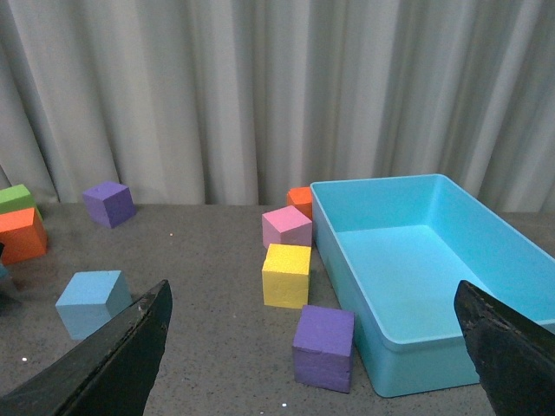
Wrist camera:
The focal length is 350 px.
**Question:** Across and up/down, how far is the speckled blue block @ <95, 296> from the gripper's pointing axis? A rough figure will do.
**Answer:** left: 22 centimetres, down: 22 centimetres

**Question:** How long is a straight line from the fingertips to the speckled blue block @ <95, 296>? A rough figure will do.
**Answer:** 38 centimetres

